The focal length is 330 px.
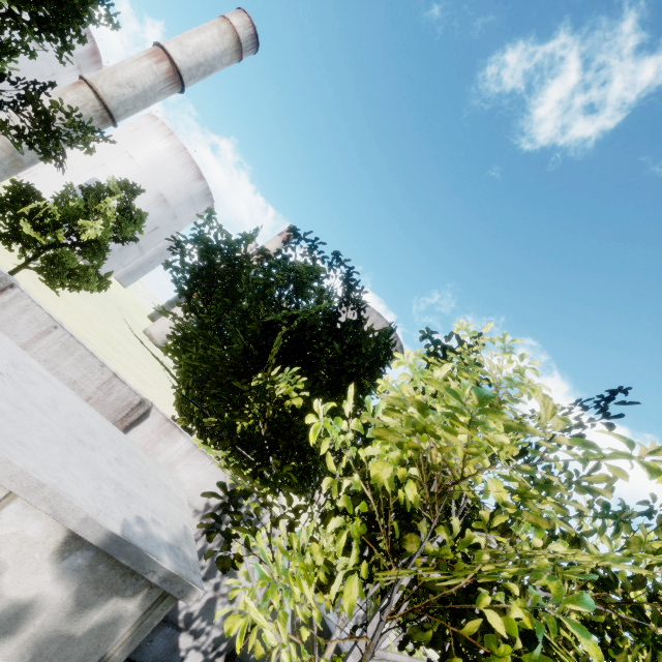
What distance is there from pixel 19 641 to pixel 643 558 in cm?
453

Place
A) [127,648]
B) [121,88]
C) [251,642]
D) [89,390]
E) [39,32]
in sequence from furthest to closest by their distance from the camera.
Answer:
[121,88] > [39,32] > [89,390] > [127,648] > [251,642]

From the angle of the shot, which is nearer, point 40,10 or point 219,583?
point 219,583

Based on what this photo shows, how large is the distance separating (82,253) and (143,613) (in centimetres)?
1464

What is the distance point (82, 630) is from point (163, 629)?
547 centimetres

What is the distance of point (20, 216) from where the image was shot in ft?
38.2

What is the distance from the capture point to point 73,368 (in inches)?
225

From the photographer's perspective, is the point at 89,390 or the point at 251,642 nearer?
the point at 251,642

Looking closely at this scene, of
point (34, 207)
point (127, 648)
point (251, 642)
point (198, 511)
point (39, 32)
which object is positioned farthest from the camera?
point (34, 207)

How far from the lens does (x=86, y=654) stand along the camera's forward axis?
3000 millimetres

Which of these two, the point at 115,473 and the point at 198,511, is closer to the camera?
the point at 115,473

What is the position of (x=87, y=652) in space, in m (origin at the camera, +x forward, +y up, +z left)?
(3.00, -2.91, 2.21)

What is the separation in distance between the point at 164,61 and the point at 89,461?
58.2 meters

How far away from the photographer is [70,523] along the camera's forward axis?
279 cm

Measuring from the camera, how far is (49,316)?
18.0 feet

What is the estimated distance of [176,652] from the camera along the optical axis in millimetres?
7090

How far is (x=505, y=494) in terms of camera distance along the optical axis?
244 centimetres

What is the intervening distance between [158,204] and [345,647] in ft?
300

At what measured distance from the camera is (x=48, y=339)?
552cm

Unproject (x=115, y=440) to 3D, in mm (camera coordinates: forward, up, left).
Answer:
(4445, -1466, 2896)

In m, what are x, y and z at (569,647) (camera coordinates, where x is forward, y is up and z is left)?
(3.41, -3.26, -2.46)

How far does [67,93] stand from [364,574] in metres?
57.5

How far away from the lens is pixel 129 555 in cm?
303
